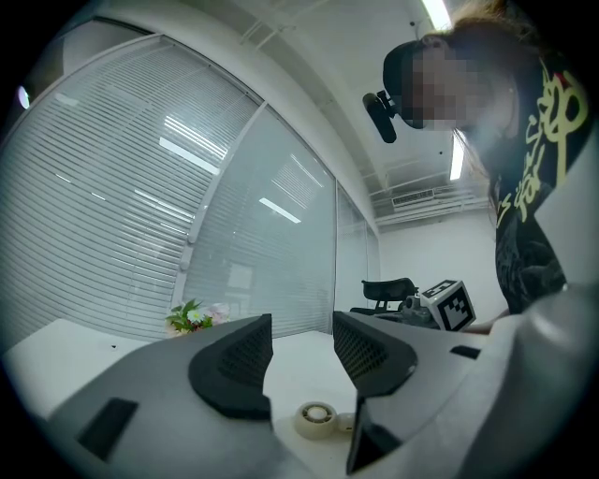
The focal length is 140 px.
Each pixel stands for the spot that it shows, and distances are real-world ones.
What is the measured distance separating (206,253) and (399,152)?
10.610ft

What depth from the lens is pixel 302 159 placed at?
3.718ft

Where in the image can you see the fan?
[316,418]

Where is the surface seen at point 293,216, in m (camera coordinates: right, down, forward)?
(-0.055, -0.156, 0.920)

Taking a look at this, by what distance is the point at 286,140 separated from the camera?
1006mm

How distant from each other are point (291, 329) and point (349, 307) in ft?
2.829

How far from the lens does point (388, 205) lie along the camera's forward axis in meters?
3.314

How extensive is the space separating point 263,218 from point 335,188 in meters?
1.136

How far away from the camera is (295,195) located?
97.1 cm

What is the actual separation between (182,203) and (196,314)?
1.395 ft

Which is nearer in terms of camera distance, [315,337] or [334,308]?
[315,337]

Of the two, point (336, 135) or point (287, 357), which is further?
point (336, 135)

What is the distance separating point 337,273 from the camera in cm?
125.5

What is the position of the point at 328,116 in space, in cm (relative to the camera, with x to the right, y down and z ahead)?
(42.7, -201.5, 183.7)

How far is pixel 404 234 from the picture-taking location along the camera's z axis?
9.854 ft

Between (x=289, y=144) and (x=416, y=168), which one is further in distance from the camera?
(x=416, y=168)

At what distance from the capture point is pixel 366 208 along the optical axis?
2.698m

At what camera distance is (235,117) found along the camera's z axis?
656mm
